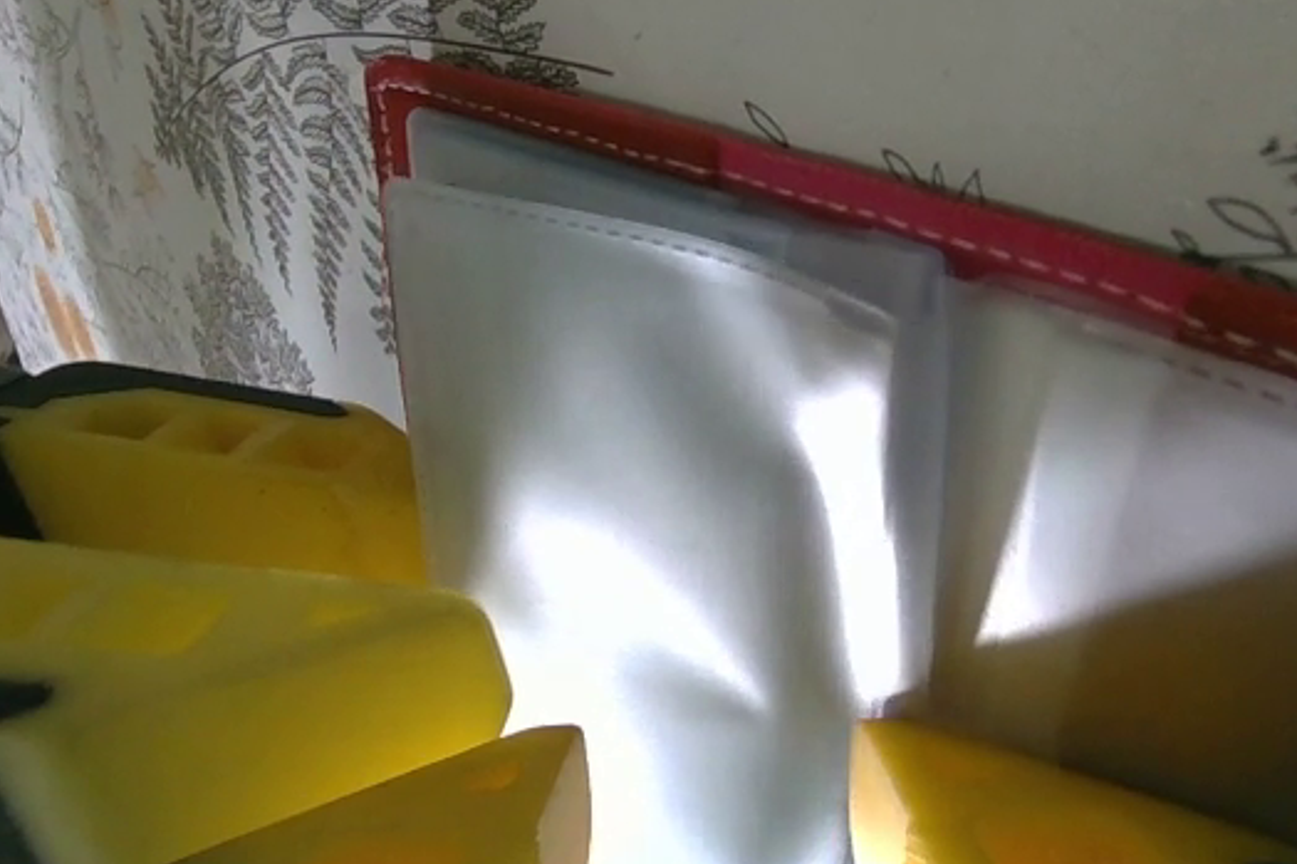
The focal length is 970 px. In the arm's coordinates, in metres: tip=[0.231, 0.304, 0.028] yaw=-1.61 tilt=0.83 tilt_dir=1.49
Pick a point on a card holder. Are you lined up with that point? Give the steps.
Card holder: at (1100, 263)
Where the gripper would land, going straight down: (785, 723)
Error right in the image ≈ 0.023 m
Error up in the image ≈ 0.051 m
Image right, in the arm's axes = (cos(yaw), sin(yaw)) = (cos(-1.61), sin(-1.61)) = (-0.039, -0.999)
Image up, in the arm's axes = (-sin(yaw), cos(yaw)) = (0.999, -0.039)
Move = error right × image right + error up × image up = 0.023 × (-0.039, -0.999) + 0.051 × (0.999, -0.039) = (0.050, -0.025) m
New position = tip + move = (0.231, 0.304) + (0.050, -0.025) = (0.281, 0.279) m
Distance to move = √(0.050² + (-0.025)²) = 0.056 m
Lined up (within 0.02 m)? 0.056 ≥ 0.02, so no
